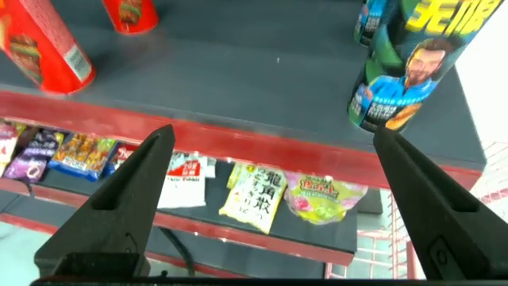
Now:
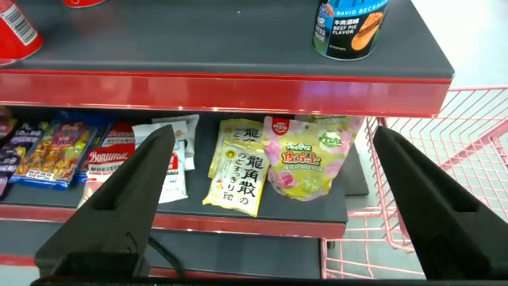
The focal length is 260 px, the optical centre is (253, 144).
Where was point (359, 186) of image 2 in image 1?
[375, 204]
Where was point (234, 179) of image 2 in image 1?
[251, 193]
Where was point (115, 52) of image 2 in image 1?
[158, 94]
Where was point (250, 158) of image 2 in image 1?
[269, 174]
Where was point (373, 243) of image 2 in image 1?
[379, 266]
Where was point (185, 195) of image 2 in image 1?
[203, 203]
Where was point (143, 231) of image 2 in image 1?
on the gripper
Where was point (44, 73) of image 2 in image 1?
[94, 108]
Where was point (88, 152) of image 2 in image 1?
[118, 146]
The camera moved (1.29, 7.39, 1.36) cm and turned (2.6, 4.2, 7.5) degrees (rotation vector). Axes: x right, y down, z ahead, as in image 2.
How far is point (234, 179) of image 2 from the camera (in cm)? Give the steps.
Same point in image 1: (251, 193)
Lens distortion: small
Corrected for the turn = (251, 193) rotated by (-2.6, -4.2, -7.5) degrees = (239, 207)
Parallax in y = 207 − 179 = 28 px
Pixels from centre = 207 − 144 = 63 px
Depth = (focal length × move down − pixels from centre × move ahead) ÷ parallax = (260 × 7.39 − 63 × 1.36) ÷ 28 = (1921.4 − 85.68) ÷ 28 = 1835.72 ÷ 28 = 65.6 cm
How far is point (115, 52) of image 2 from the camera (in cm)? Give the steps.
Same point in image 1: (158, 94)
Lens distortion: small
Corrected for the turn = (158, 94) rotated by (-2.6, -4.2, -7.5) degrees = (131, 119)
Parallax in y = 119 − 52 = 67 px
Pixels from centre = 119 − 144 = -25 px
Depth = (focal length × move down − pixels from centre × move ahead) ÷ parallax = (260 × 7.39 − (-25) × 1.36) ÷ 67 = (1921.4 − (-34)) ÷ 67 = 1955.4 ÷ 67 = 29.2 cm
